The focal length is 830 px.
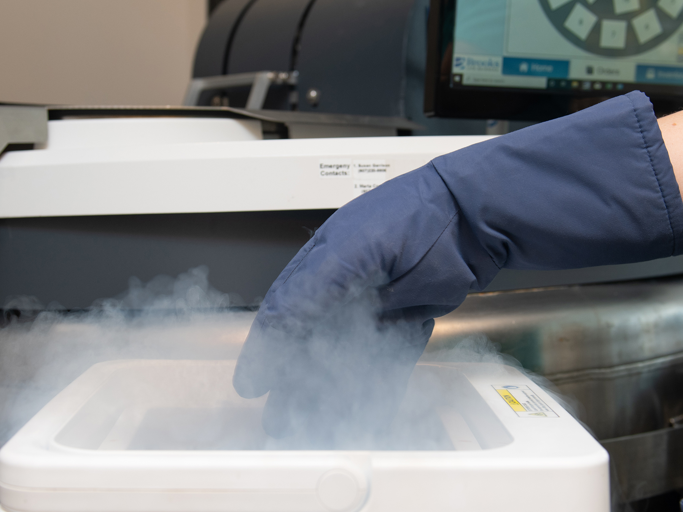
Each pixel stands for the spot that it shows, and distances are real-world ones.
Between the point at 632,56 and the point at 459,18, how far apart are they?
0.70 feet

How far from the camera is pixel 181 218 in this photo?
57 cm

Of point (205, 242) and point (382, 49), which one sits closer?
point (205, 242)

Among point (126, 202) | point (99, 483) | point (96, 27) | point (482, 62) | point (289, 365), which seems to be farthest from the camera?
point (96, 27)

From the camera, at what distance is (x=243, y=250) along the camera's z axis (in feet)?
1.90

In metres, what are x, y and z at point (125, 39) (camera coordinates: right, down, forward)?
(-0.42, -0.42, 1.62)

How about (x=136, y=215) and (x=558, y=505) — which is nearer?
(x=558, y=505)

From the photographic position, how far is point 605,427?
25.7 inches

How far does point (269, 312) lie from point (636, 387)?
0.34m

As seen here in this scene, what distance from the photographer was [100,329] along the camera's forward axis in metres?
0.58

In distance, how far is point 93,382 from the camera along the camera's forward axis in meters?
0.49

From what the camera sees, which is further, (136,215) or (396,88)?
(396,88)

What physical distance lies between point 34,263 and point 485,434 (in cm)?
34

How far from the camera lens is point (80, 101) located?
5.03ft

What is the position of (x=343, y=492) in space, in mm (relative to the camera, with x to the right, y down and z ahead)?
(1, 102, 361)

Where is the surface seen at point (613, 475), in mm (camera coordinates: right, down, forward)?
(204, 165, 629)

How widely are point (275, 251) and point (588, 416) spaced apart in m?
0.27

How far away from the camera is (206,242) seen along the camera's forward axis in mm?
576

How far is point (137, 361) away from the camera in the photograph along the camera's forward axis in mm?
529

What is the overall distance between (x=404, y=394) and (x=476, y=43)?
410mm

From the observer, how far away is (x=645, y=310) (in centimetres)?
69

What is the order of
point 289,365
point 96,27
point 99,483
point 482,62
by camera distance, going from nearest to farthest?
point 99,483 < point 289,365 < point 482,62 < point 96,27

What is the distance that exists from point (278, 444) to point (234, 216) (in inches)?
6.6
